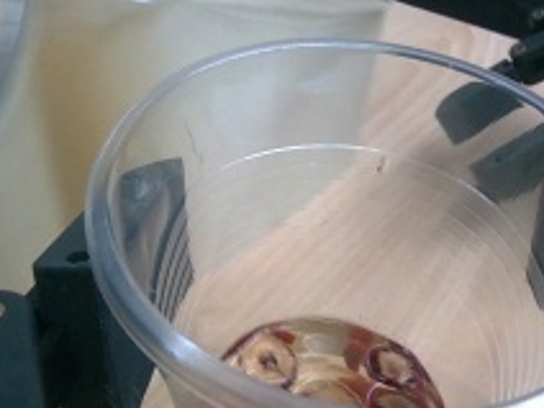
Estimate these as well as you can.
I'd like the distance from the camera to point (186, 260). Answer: 0.119m
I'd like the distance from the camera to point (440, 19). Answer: 0.428m
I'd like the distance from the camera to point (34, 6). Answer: 0.137m
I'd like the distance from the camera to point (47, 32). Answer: 0.150m
